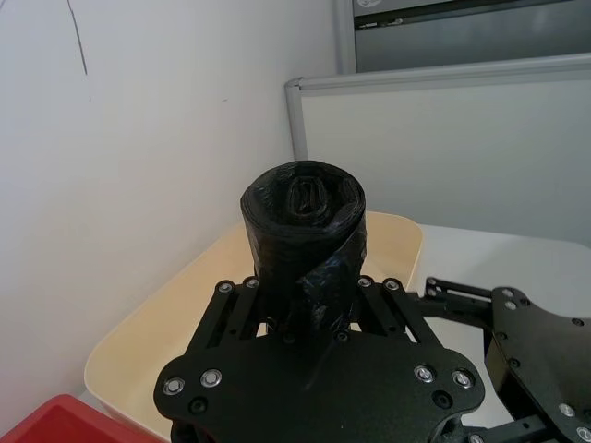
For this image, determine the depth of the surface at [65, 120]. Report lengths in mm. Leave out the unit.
347

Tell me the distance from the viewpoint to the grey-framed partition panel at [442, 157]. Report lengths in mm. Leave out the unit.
607

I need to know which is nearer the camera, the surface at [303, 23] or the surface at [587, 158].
surface at [587, 158]

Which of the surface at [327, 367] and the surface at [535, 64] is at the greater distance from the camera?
surface at [535, 64]

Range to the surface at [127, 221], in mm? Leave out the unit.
436

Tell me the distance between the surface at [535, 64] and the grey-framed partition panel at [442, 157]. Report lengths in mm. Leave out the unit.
177

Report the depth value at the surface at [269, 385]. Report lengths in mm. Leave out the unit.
114

